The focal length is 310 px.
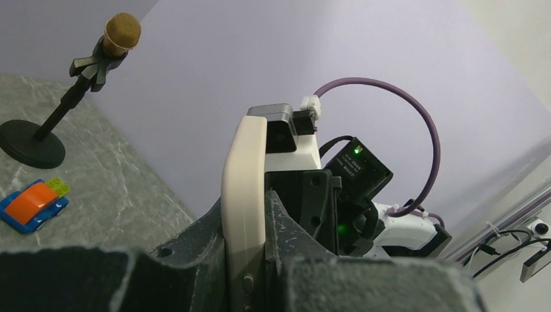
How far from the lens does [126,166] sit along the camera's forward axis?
0.74 metres

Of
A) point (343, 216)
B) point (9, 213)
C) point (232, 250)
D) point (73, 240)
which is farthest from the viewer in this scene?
point (73, 240)

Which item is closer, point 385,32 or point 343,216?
point 343,216

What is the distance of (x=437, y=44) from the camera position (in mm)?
802

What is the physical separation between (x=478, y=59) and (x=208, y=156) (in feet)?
2.44

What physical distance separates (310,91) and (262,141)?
729 millimetres

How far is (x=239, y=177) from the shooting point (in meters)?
0.09

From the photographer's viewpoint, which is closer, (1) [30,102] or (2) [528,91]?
(1) [30,102]

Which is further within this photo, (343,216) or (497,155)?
(497,155)

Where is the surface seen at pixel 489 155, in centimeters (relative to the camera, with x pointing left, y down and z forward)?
(-56.4, -0.2, 83.3)

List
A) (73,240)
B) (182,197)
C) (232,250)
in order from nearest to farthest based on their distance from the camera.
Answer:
(232,250), (73,240), (182,197)

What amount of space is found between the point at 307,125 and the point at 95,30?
70.5cm

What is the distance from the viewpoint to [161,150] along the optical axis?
0.87m

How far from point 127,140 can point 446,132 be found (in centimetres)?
86.8

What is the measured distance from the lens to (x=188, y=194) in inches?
34.29

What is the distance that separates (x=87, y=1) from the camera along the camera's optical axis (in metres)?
0.65

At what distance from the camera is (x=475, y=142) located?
2.721 feet

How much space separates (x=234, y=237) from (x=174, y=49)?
845mm

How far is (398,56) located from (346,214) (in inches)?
23.25

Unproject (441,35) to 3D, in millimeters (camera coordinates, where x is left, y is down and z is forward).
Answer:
(-419, -304, 799)

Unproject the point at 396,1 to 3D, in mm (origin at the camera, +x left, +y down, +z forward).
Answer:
(-304, -388, 793)

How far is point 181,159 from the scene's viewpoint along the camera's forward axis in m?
0.86

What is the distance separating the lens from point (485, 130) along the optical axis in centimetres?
82.5
